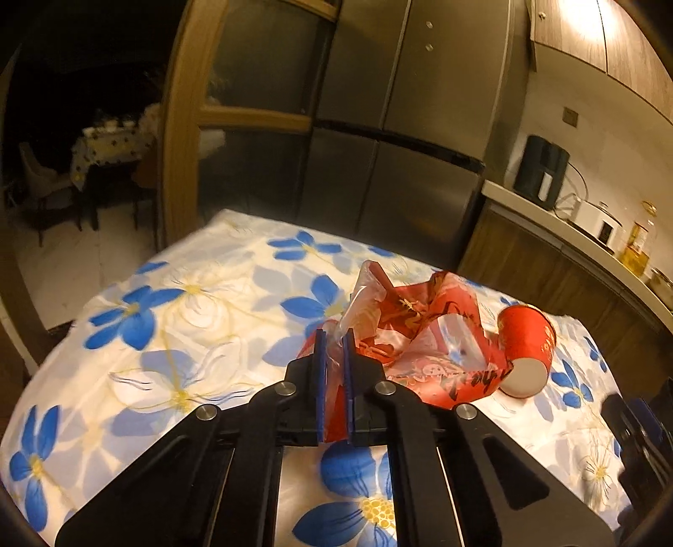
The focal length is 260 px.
Along the camera's viewing axis, the white tablecloth seen at [168, 337] is 17 cm out.
In terms of distance to the camera, between pixel [365, 86] and the red paper cup seen at [526, 349] the larger belongs to pixel [365, 86].
Going straight from the white tablecloth seen at [168, 337] to the red paper cup seen at [526, 349] covers 29 cm.
Measured point to point, pixel [365, 86] and pixel [227, 419] are 101 cm apart.
